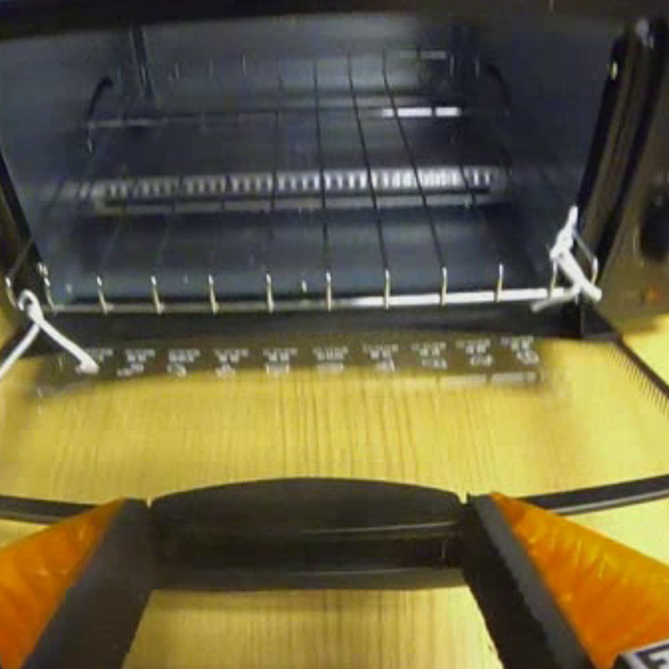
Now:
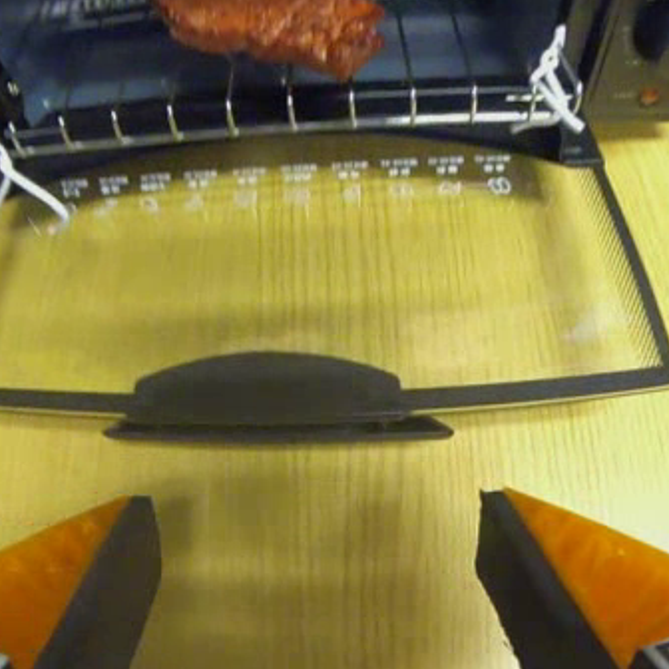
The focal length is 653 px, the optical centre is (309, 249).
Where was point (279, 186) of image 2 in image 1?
[309, 364]
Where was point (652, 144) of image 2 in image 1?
[652, 337]
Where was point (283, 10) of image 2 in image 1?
moved
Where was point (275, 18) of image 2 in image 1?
moved
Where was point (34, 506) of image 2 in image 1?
hidden
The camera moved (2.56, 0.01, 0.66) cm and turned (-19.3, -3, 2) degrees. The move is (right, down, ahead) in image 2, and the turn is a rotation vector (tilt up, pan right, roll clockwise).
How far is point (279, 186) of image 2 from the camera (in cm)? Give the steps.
Match in image 1: (309, 364)
Lens distortion: too large to triangulate
Depth by eye ≈ 28.4 cm
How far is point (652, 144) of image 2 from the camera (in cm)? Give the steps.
Match in image 1: (652, 337)
Lens distortion: too large to triangulate
Depth by eye ≈ 29.0 cm
